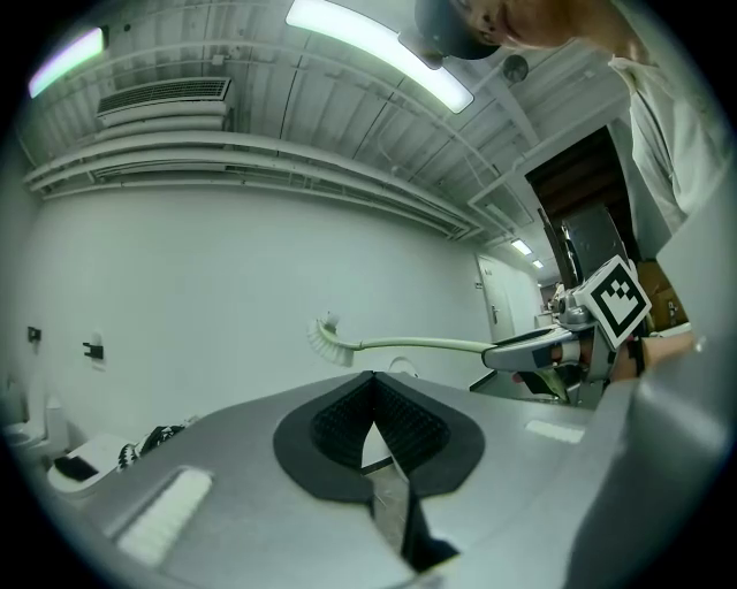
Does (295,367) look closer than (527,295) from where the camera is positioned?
Yes

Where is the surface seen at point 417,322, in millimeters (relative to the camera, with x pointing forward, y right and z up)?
(1695, 468, -310)

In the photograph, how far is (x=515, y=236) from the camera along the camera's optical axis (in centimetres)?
260.9

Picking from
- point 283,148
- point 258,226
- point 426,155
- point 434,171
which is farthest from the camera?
point 434,171

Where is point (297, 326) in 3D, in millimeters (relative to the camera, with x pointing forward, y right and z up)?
(1154, -513, -241)

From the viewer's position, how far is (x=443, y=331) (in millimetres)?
1860

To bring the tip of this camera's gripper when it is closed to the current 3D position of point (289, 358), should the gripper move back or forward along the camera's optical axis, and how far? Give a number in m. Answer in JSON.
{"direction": "forward", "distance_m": 0.961}

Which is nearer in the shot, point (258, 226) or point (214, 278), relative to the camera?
point (214, 278)

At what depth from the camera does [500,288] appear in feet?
10.001

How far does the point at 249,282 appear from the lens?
41.82 inches

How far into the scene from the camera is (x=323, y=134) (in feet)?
3.807

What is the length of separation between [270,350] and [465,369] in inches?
84.00

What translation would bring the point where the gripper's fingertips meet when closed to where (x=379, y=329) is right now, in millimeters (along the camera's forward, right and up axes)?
(1353, 66, -270)

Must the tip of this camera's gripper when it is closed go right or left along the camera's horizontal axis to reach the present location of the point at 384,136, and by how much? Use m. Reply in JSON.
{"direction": "right", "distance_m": 0.110}

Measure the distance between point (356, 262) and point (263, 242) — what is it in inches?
30.90

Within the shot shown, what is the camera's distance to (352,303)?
1.408 m

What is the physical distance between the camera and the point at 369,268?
157.7 centimetres

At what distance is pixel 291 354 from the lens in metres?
1.083

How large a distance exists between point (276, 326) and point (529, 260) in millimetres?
5916

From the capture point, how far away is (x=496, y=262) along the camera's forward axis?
329.1 cm

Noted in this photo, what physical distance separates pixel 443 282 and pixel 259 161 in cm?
223.4

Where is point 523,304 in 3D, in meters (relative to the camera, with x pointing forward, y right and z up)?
(3.665, 3.965, -0.324)

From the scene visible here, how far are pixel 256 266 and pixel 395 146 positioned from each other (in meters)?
1.620

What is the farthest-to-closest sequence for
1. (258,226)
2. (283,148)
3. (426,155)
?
1. (426,155)
2. (258,226)
3. (283,148)

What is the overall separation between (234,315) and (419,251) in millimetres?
1924

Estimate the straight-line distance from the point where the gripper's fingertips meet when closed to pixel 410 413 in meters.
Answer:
0.044
